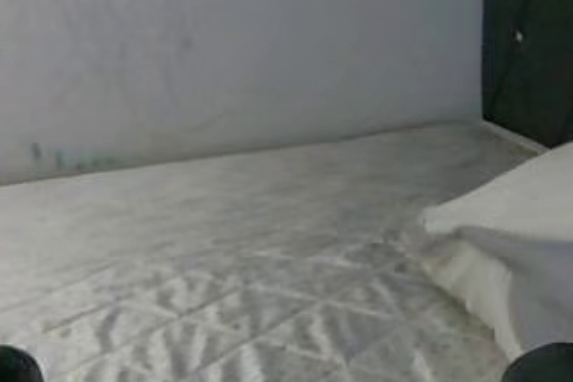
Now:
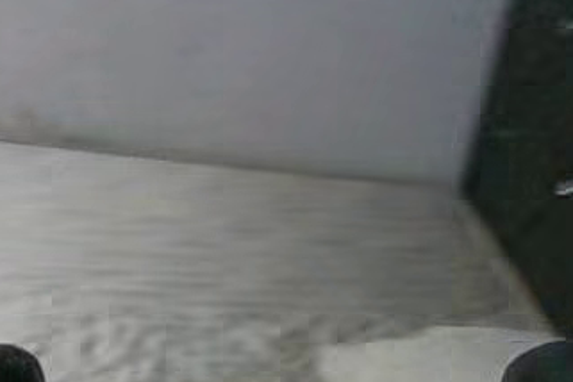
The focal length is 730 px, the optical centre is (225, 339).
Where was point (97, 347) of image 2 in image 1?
[173, 297]
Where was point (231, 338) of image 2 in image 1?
[310, 262]
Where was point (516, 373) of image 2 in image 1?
on the gripper
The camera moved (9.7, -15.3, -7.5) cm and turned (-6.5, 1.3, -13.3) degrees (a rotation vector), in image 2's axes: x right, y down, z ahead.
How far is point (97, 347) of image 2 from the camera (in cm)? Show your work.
Match in image 1: (173, 297)
Lens distortion: small
Without the rotation = (173, 297) rotated by (6.5, -1.3, 13.3) degrees = (177, 201)
Shift in y = 201 - 347 = -146 px
Pixels from centre = 201 - 339 = -138 px
Depth = (focal length * move down - pixels from centre * move ahead) / shift = (730 * (-15.3) - (-138) * (-7.5)) / (-146) = (-11169 - 1035) / (-146) = -12204 / (-146) = 83.6 cm
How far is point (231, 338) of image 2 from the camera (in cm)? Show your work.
Match in image 1: (310, 262)
Lens distortion: small
Without the rotation = (310, 262) rotated by (6.5, -1.3, 13.3) degrees = (320, 198)
Shift in y = 198 - 338 = -140 px
Pixels from centre = 198 - 339 = -141 px
Depth = (focal length * move down - pixels from centre * move ahead) / shift = (730 * (-15.3) - (-141) * (-7.5)) / (-140) = (-11169 - 1057.5) / (-140) = -12226.5 / (-140) = 87.3 cm
